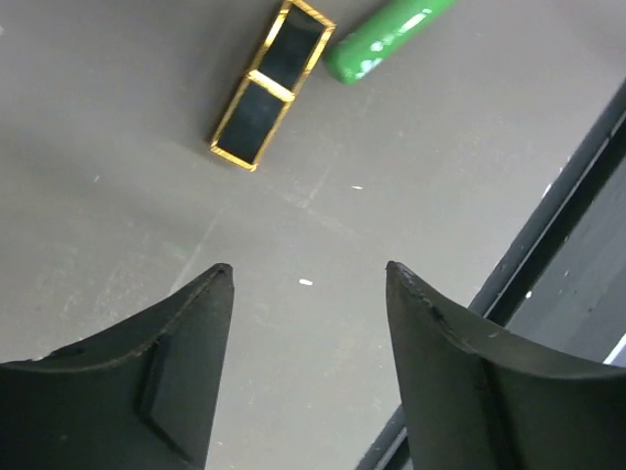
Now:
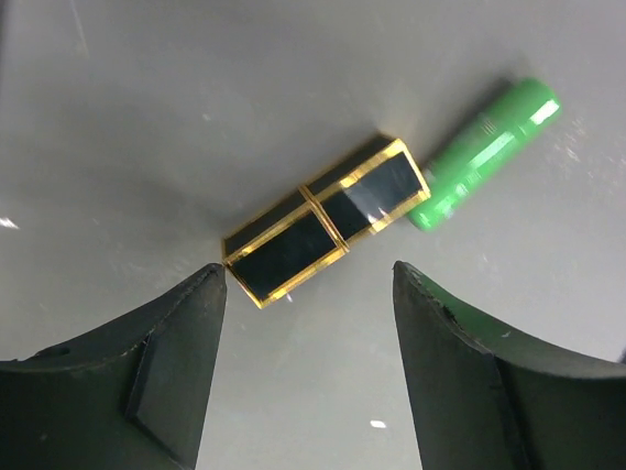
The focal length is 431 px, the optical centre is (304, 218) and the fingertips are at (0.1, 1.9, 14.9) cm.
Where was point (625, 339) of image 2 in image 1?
[512, 232]
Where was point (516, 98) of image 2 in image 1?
out of view
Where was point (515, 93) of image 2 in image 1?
out of view
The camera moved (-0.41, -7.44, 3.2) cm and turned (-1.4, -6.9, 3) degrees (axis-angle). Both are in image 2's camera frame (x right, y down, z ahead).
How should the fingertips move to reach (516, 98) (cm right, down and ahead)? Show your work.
Match in image 1: out of view, so can't triangulate
Depth by eye ≈ 15.6 cm
Right of the camera = (x - centre x) * depth / focal length = (516 - 304) * 15.6 / 431 = 7.7 cm
Down from the camera = (y - centre y) * depth / focal length = (98 - 218) * 15.6 / 431 = -4.3 cm
From the fingertips = (right, down, depth) - fingertips = (7.7, -4.3, 15.6) - (0.1, 1.9, 14.9) = (7.6, -6.2, 0.7) cm
If I closed now, would that point be between the fingertips? no
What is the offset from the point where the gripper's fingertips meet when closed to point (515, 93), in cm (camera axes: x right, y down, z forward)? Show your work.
Match in image 1: out of view, so can't triangulate
Depth by eye ≈ 15.7 cm
Right of the camera = (x - centre x) * depth / focal length = (515 - 304) * 15.7 / 431 = 7.7 cm
Down from the camera = (y - centre y) * depth / focal length = (93 - 218) * 15.7 / 431 = -4.6 cm
From the fingertips = (right, down, depth) - fingertips = (7.7, -4.6, 15.7) - (0.1, 1.9, 14.9) = (7.6, -6.5, 0.8) cm
If I closed now, would that point be between the fingertips? no
